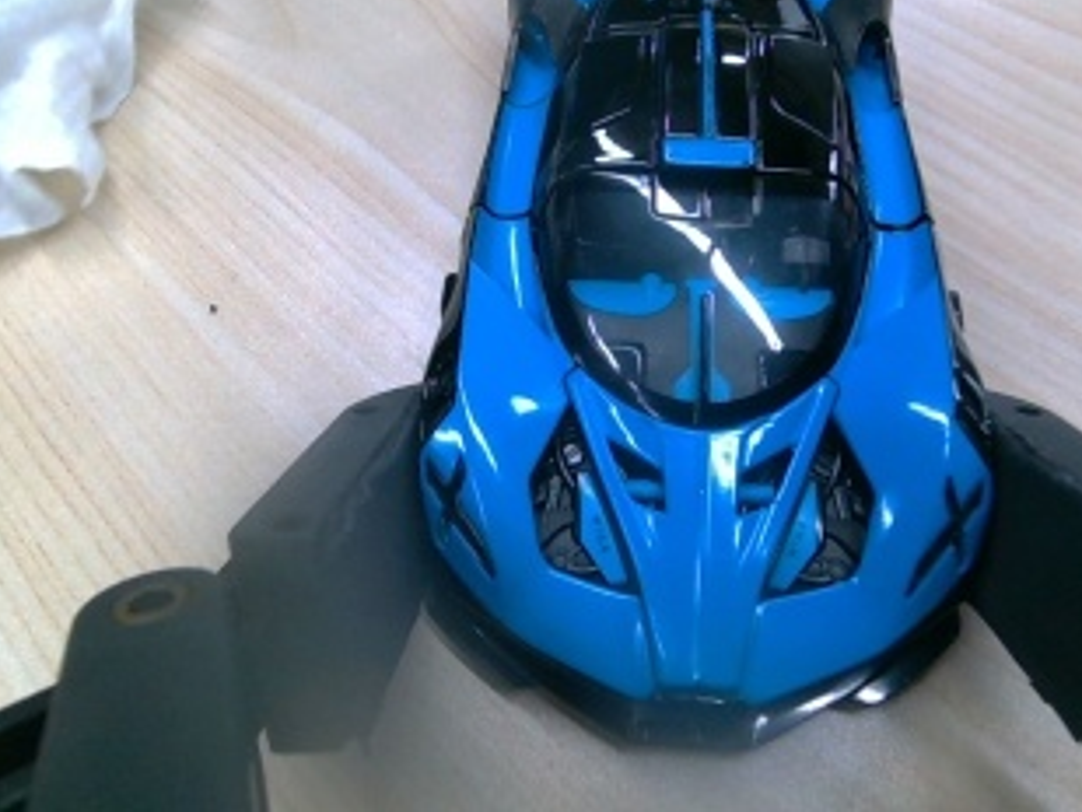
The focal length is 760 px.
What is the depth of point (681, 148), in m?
0.08
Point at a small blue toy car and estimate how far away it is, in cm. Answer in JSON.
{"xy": [709, 491], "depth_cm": 8.4}
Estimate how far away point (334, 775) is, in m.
0.09
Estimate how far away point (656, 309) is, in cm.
8.2
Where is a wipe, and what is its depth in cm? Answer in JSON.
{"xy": [8, 43], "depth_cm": 13.9}
